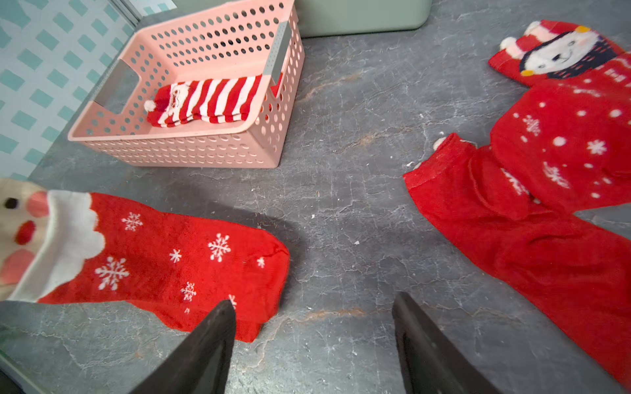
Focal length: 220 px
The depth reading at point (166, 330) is 23.9 centimetres.
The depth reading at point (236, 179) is 29.5 centimetres.
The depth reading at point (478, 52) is 26.6 centimetres.
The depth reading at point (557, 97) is 18.4 centimetres.
